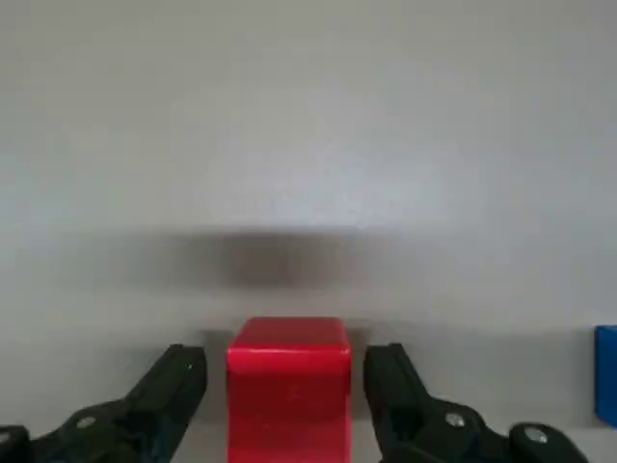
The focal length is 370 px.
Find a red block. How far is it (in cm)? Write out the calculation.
Location: (289, 390)
Edges: (227, 390), (350, 390)
Span in the image = 350 − 227 = 123 px
True span ≈ 4.7 cm
Distance = focal length × true span / span in the image = 370 × 4.7 / 123 = 14.1 cm
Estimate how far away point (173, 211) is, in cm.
19.1
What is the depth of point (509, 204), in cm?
19.5
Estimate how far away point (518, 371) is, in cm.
19.5
